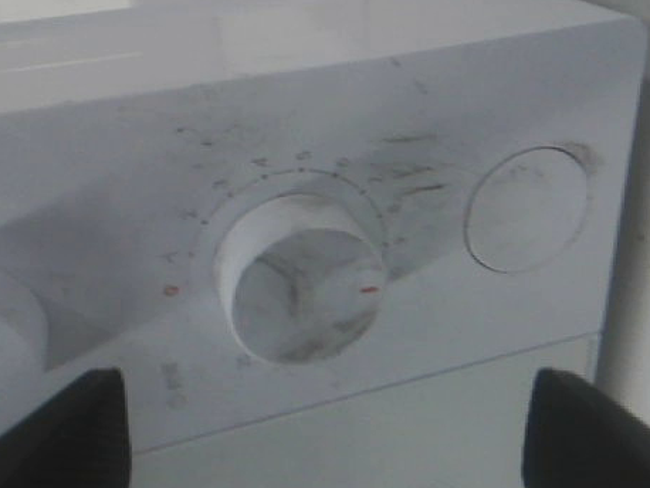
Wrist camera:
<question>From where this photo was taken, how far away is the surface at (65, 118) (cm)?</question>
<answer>Roughly 14.0 centimeters.</answer>
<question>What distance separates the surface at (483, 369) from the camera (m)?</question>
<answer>The depth is 0.207 meters.</answer>
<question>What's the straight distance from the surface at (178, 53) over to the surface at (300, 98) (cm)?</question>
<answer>About 3.7 centimeters, straight-line.</answer>
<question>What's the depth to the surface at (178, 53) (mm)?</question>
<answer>Approximately 169 millimeters.</answer>
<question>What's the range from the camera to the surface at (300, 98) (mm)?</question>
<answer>Somewhere near 152 millimeters.</answer>
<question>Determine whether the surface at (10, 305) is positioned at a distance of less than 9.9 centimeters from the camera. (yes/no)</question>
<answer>No</answer>
